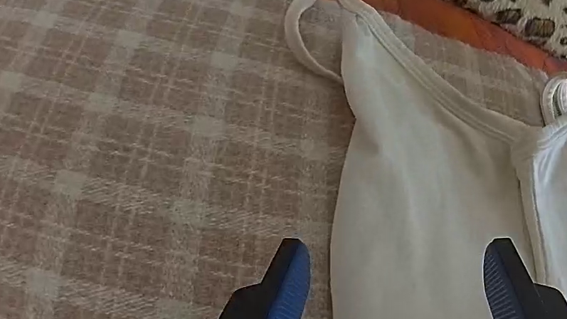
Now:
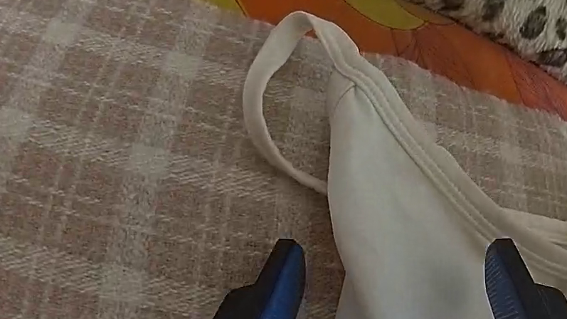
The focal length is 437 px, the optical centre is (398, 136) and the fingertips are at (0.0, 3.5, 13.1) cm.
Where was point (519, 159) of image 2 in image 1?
[479, 81]
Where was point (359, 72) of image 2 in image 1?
[363, 11]
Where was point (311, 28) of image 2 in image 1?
out of view
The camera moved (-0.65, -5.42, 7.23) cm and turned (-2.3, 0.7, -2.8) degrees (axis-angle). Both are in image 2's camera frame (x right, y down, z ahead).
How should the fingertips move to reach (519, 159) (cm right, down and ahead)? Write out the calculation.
Match in image 1: (479, 81)
Lens distortion: small
With the camera's turn undone = (479, 81) rotated by (2.3, -0.7, 2.8) degrees = (477, 67)
Parallax in y = 67 − 159 = -92 px
Pixels from centre = 67 − 136 = -69 px
Depth = (focal length × move down − pixels from centre × move ahead) ÷ parallax = (437 × (-5.42) − (-69) × 7.23) ÷ (-92) = (-2368.54 − (-498.87)) ÷ (-92) = -1869.67 ÷ (-92) = 20.3 cm
Right of the camera ≈ 5.8 cm
Down from the camera ≈ 1.1 cm
From the fingertips = (right, down, depth) − fingertips = (5.8, 1.1, 20.3) − (0.0, 3.5, 13.1) = (5.8, -2.4, 7.2) cm
Between the fingers? no
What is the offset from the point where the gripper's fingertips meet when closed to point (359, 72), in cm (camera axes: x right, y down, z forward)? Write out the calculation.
Match in image 1: (363, 11)
Lens distortion: too large to triangulate
Depth ≈ 14.0 cm
Right of the camera = (x − centre x) × depth ÷ focal length = (359 − 398) × 14.0 ÷ 437 = -1.2 cm
Down from the camera = (y − centre y) × depth ÷ focal length = (72 − 136) × 14.0 ÷ 437 = -2.1 cm
From the fingertips = (right, down, depth) − fingertips = (-1.2, -2.1, 14.0) − (0.0, 3.5, 13.1) = (-1.2, -5.6, 0.9) cm
Between the fingers? no
